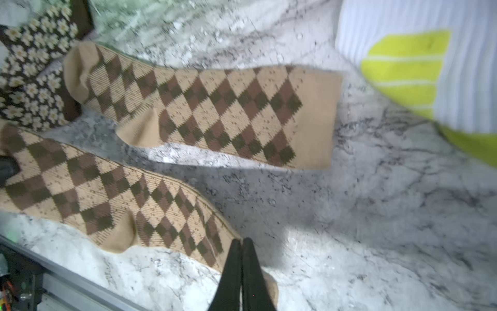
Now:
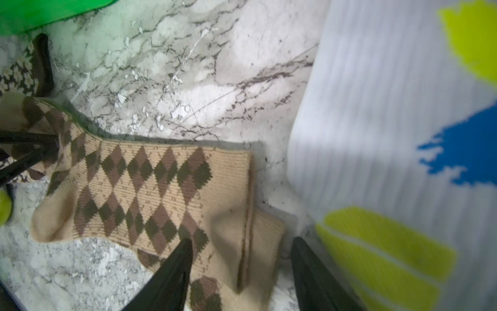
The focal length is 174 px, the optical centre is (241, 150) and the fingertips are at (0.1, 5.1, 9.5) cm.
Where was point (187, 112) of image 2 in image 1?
[245, 23]
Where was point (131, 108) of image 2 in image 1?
[188, 31]
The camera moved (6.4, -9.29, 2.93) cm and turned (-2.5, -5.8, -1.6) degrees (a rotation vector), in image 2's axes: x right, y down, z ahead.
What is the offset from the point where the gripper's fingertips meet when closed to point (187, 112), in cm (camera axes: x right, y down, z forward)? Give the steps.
Same point in image 1: (245, 23)
Lens distortion: small, but non-square pixels can throw off triangulation
Estimated depth ≈ 13.0 cm
Right of the camera ≈ -4.1 cm
Down from the camera ≈ -2.7 cm
Offset = (right, down, depth) - fingertips = (-4.1, -2.7, 13.0) - (0.1, 5.1, 9.5) = (-4.2, -7.8, 3.5) cm
Is that point where the fingertips would close? no
